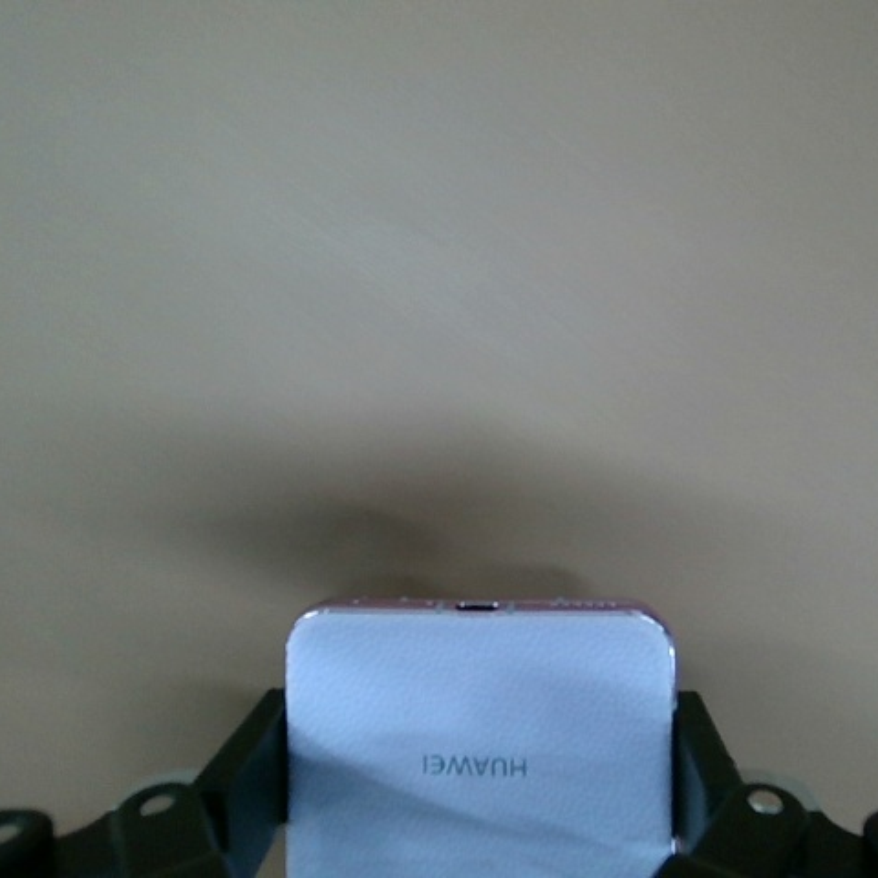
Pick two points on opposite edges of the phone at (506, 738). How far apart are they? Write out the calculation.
Actual size ≈ 7.3 cm
Endpoints: (289, 738), (670, 738)
Size in the image = 670 - 289 = 381 px
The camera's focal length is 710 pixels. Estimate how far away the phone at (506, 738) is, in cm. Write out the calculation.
Depth = focal length × actual size / size in the image = 710 × 7.3 / 381 = 13.6 cm
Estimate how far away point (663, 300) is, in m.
0.19
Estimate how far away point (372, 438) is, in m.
0.18
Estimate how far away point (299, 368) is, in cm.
18.1
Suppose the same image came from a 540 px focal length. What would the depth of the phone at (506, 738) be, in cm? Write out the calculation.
Depth = focal length × actual size / size in the image = 540 × 7.3 / 381 = 10.3 cm
